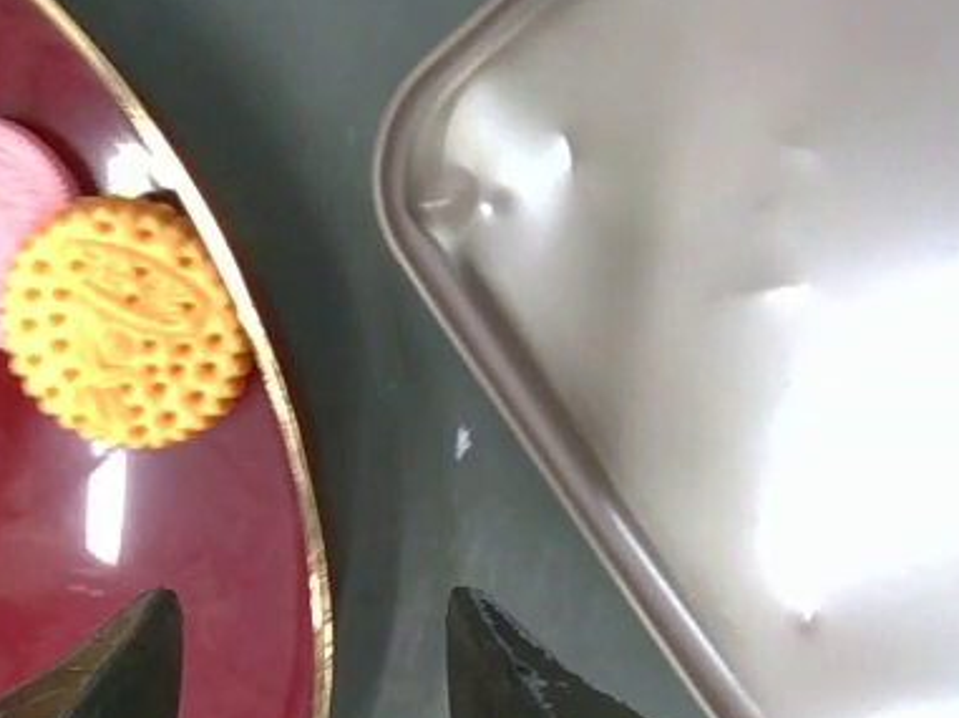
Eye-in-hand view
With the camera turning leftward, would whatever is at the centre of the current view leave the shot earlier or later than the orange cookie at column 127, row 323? earlier
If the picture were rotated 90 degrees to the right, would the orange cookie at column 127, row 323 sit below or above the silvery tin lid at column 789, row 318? above
